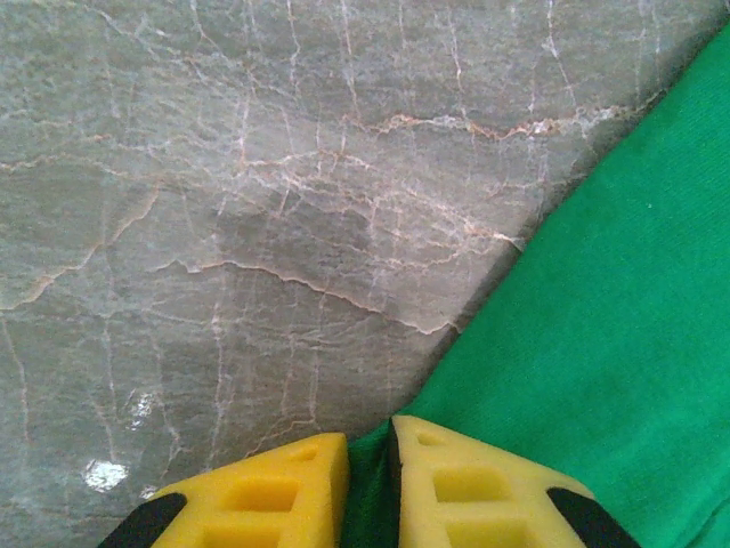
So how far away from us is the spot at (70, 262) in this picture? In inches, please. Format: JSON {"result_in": 3.3}
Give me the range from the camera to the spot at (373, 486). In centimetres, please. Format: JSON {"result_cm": 9.2}
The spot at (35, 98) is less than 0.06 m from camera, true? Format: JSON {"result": false}
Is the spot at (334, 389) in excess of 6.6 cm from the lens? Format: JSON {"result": true}
